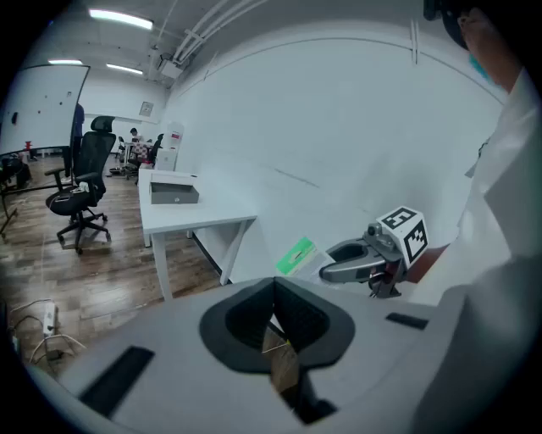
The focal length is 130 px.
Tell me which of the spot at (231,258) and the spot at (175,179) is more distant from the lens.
the spot at (231,258)
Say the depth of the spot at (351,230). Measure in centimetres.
51.4 centimetres
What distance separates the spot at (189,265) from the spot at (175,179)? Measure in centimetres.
84.4 centimetres
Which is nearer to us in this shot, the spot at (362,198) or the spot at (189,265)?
the spot at (362,198)
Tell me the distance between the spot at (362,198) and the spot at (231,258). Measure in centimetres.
92.5 centimetres
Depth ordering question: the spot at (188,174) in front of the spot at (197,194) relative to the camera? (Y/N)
N
